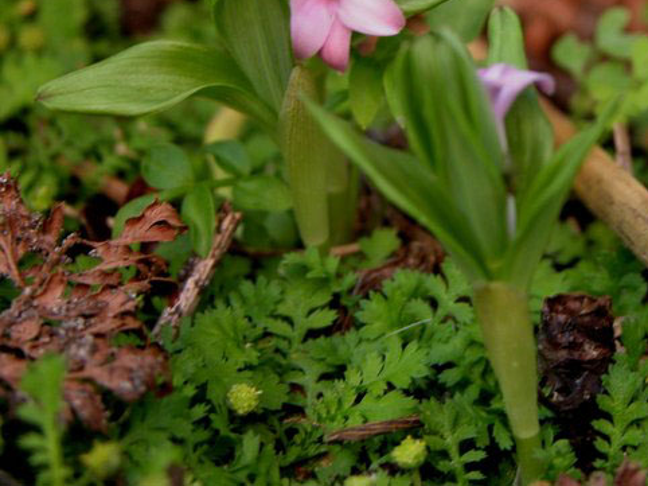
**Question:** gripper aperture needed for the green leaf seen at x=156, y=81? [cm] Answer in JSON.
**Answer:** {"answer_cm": 0.8}

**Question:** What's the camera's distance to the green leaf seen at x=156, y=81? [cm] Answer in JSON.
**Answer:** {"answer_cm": 21.3}

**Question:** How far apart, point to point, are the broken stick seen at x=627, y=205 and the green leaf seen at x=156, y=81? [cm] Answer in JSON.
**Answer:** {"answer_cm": 6.4}

